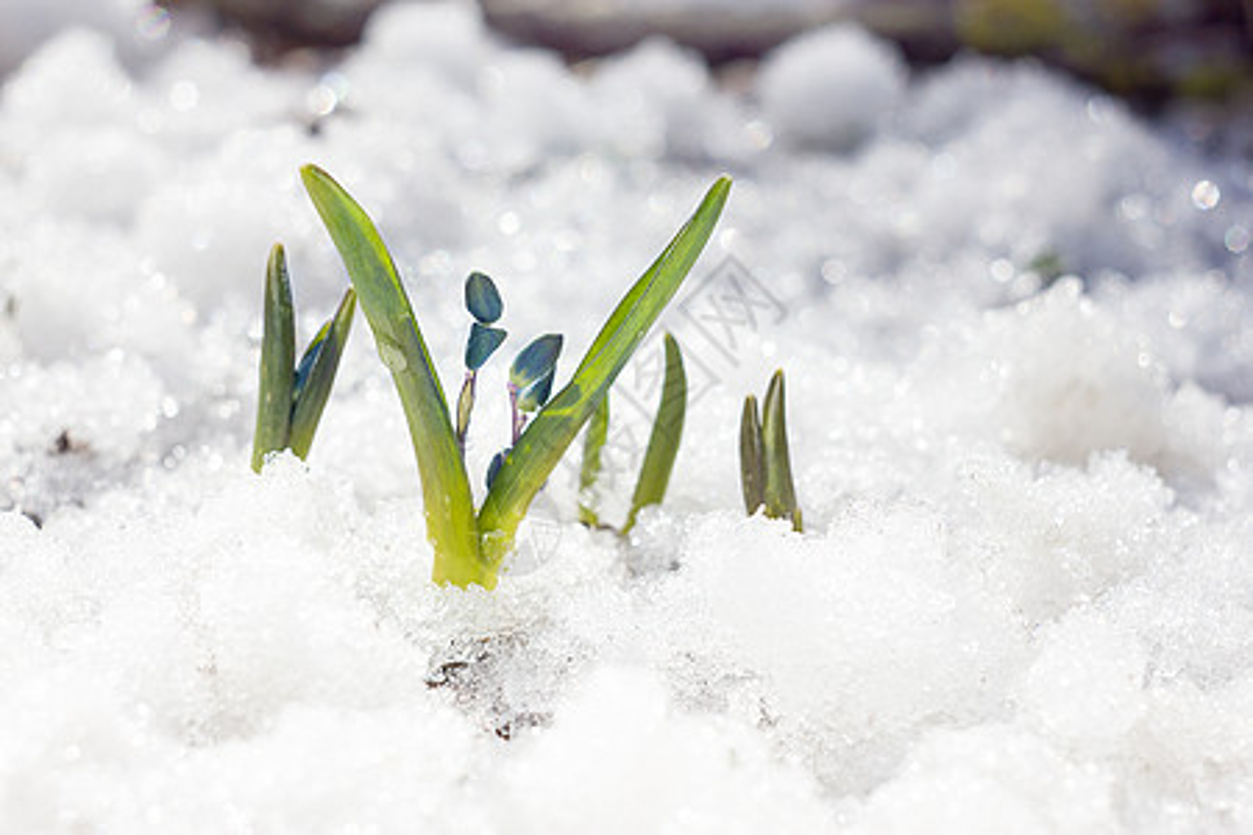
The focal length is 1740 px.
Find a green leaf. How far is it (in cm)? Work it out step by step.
Location: (407, 382)
Endpoints: (313, 165), (480, 583)
Apparent size = √((480 - 313)² + (583 - 165)²) = 450 px
Actual size ≈ 7.7 cm
Distance = focal length · actual size / apparent size = 1740 · 7.7 / 450 = 29.8 cm
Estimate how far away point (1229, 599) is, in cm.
31.4
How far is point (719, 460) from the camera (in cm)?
35.9
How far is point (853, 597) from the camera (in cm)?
28.9
